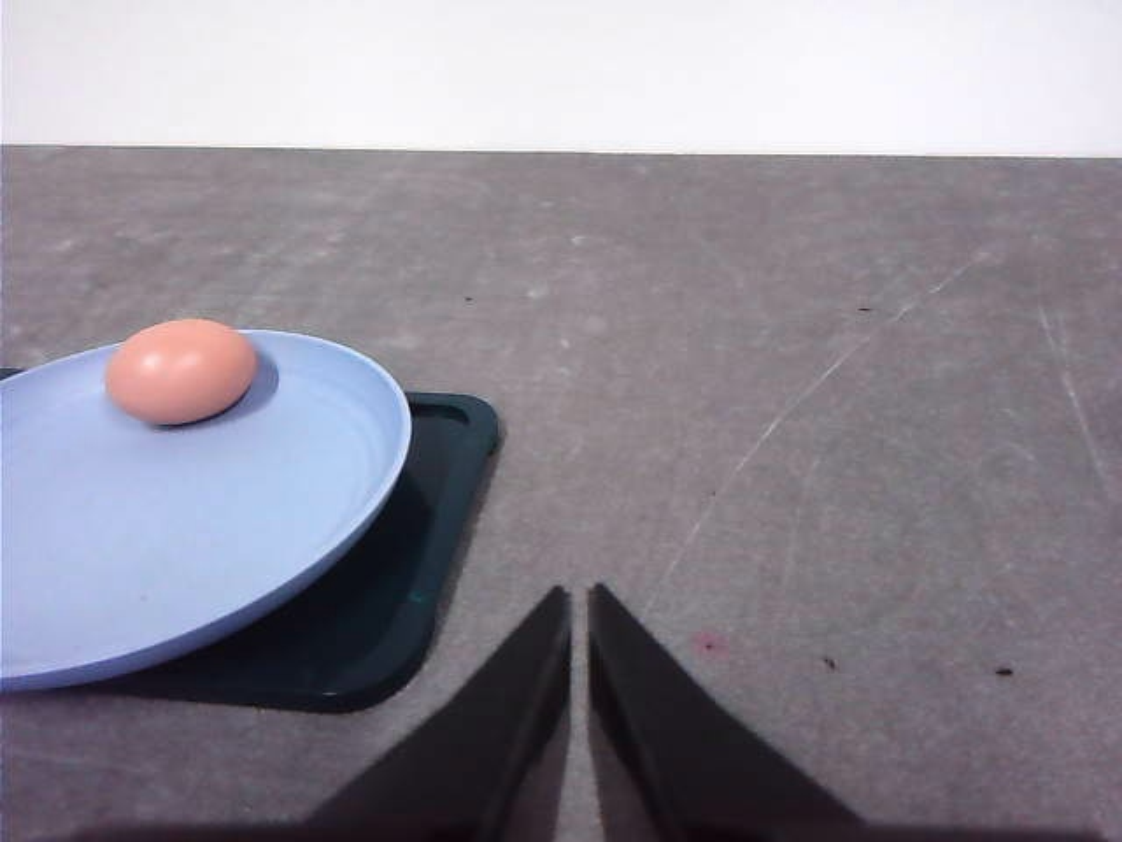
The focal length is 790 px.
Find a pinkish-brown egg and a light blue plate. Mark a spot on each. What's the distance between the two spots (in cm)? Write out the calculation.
Pinkish-brown egg: at (181, 372), depth ≈ 32.6 cm
Light blue plate: at (160, 546), depth ≈ 28.8 cm
Gap in the image plane ≈ 6.6 cm
Depth gap = 32.6 - 28.8 = 3.8 cm
Straight-line distance = √(gap in the image plane² + depth gap²) = √(6.6² + 3.8²) = 7.6 cm
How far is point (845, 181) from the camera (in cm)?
62.3
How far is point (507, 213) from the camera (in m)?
0.58
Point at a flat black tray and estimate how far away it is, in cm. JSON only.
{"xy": [395, 579], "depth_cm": 27.5}
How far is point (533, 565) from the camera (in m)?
0.29
